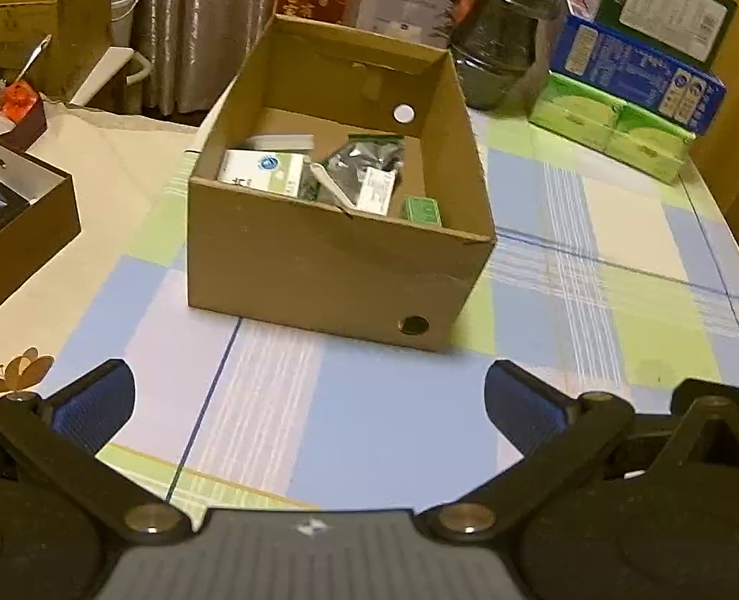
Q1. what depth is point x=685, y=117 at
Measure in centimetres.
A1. 69.9 cm

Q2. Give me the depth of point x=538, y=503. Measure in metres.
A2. 0.069 m

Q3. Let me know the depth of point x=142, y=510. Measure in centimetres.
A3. 6.2 cm

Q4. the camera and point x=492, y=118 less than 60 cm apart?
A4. Nope

